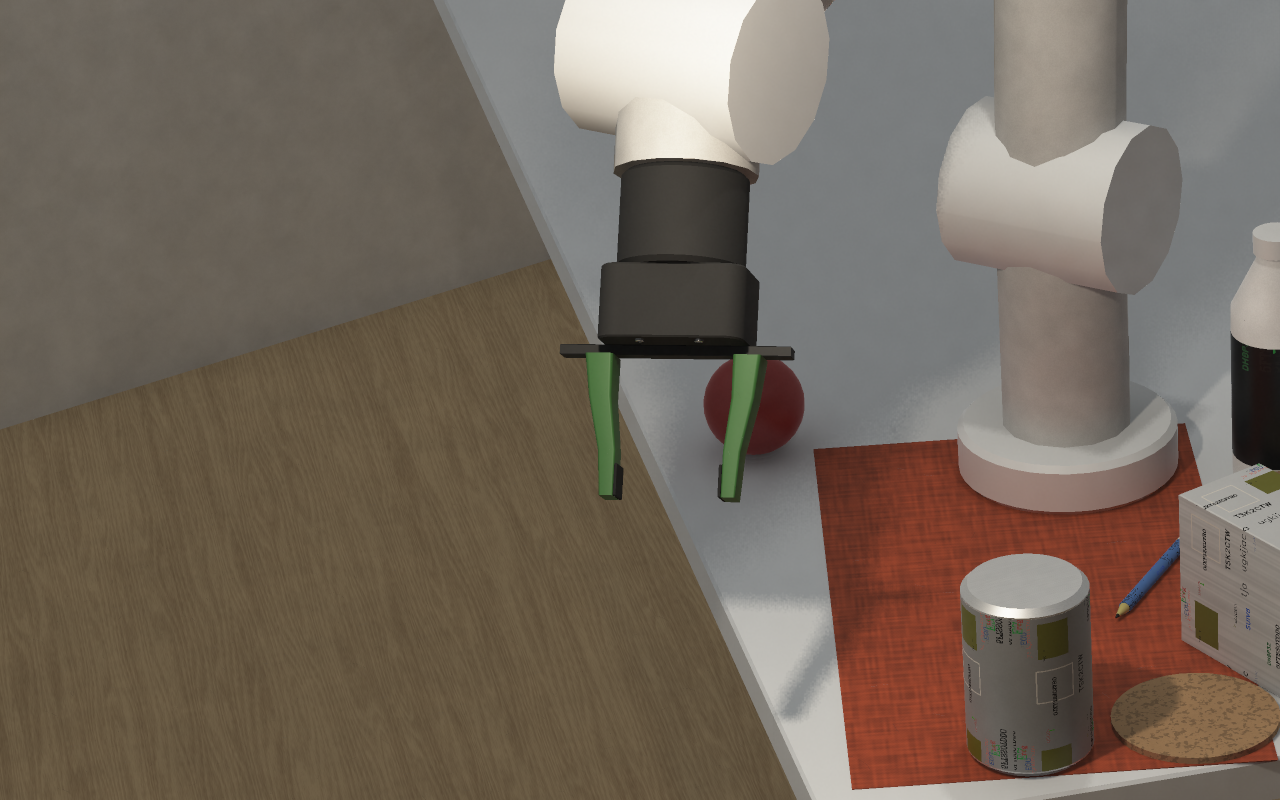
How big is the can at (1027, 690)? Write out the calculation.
Real size ~ 12.7 cm
Endpoints: (1023, 554), (1031, 775)
Size in the image = sqrt((1031 - 1023)**2 + (775 - 554)**2) = 221 px
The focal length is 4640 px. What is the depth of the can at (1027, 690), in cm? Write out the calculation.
Distance = focal length * real size / size in the image = 4640 * 12.7 / 221 = 266.6 cm
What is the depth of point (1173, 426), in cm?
298.2
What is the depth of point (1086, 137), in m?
2.872
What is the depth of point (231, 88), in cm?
528.6
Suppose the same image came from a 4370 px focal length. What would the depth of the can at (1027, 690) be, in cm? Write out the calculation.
Distance = focal length * real size / size in the image = 4370 * 12.7 / 221 = 251.1 cm
